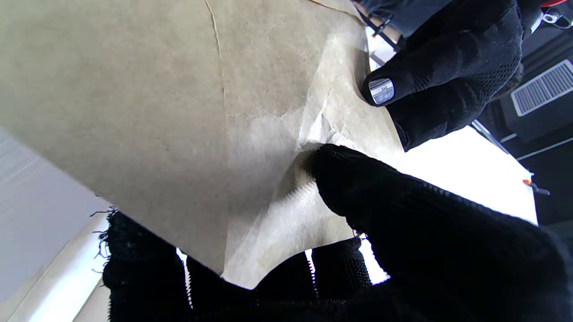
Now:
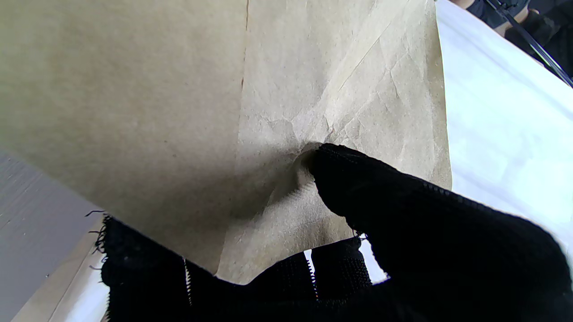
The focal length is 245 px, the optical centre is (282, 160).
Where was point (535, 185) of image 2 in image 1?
hidden
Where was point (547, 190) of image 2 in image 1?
hidden
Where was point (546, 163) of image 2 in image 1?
hidden
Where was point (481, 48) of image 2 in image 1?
hidden
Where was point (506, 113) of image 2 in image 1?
[450, 172]
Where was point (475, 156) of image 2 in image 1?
hidden
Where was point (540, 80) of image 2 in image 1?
[475, 143]
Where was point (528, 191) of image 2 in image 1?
hidden
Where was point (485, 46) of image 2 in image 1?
hidden
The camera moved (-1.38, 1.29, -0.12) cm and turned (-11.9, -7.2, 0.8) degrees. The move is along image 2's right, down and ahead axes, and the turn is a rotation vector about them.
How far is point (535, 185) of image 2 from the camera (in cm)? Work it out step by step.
Same point in image 1: hidden, so can't triangulate
Depth by eye ≈ 69.1 cm
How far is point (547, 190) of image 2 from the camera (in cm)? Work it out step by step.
Same point in image 1: hidden, so can't triangulate
Depth by eye ≈ 69.7 cm
